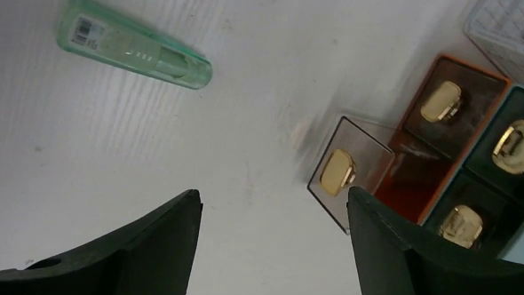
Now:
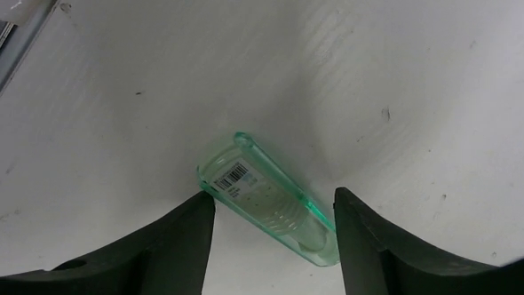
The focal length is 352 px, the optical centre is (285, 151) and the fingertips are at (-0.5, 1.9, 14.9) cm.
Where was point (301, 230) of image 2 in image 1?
[164, 63]
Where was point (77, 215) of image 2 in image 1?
out of view
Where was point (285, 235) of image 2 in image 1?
[153, 71]
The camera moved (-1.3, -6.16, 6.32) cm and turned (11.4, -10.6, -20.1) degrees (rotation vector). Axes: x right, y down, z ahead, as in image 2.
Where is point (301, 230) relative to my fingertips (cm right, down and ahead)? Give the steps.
Same point in image 1: (164, 63)
Lens distortion: small
With the camera's turn undone = (164, 63) rotated by (-11.4, 10.6, 20.1) degrees = (258, 113)
Parallax in y = 113 − 230 = -117 px
Pixels from centre = 113 − 151 = -38 px
Depth = (focal length × move down − pixels from centre × move ahead) / parallax = (352 × (-6.16) − (-38) × 6.32) / (-117) = (-2168.32 − (-240.16)) / (-117) = -1928.16 / (-117) = 16.5 cm
Right of the camera = (x − centre x) × depth / focal length = (301 − 285) × 16.5 / 352 = 0.8 cm
Down from the camera = (y − centre y) × depth / focal length = (230 − 151) × 16.5 / 352 = 3.7 cm
From the fingertips = (right, down, depth) − fingertips = (0.8, 3.7, 16.5) − (-0.5, 1.9, 14.9) = (1.3, 1.8, 1.6) cm
Would closing now pinch that exact spot? no
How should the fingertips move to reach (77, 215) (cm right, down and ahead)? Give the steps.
Same point in image 1: out of view, so can't triangulate
Depth ≈ 14.8 cm
Right of the camera ≈ -8.9 cm
Down from the camera ≈ 2.7 cm
From the fingertips = (right, down, depth) − fingertips = (-8.9, 2.7, 14.8) − (-0.5, 1.9, 14.9) = (-8.4, 0.8, -0.1) cm
Would closing now pinch that exact spot? no
